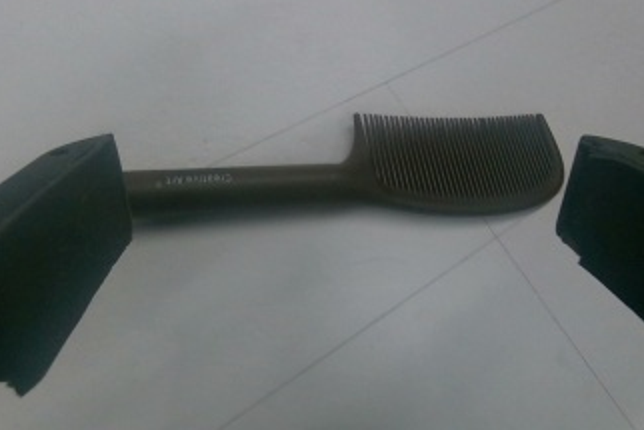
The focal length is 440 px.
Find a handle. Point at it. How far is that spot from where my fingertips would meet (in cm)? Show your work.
Where the fingertips would meet: pixel (335, 171), depth ≈ 10.8 cm
Handle: pixel (203, 189), depth ≈ 17.1 cm
Forward = object depth − fingertip depth = 17.1 − 10.8 = 6.3 cm
Right of the fingertips ≈ -4.9 cm
Down from the fingertips ≈ 0.4 cm
Straight-line distance = √(forward² + right² + down²) = √(6.3² + (-4.9)² + 0.4²) = 8.0 cm
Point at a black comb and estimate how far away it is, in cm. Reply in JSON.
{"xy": [449, 165], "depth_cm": 20.2}
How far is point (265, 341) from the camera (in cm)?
17.1
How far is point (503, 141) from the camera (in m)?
0.21
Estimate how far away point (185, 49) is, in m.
0.21
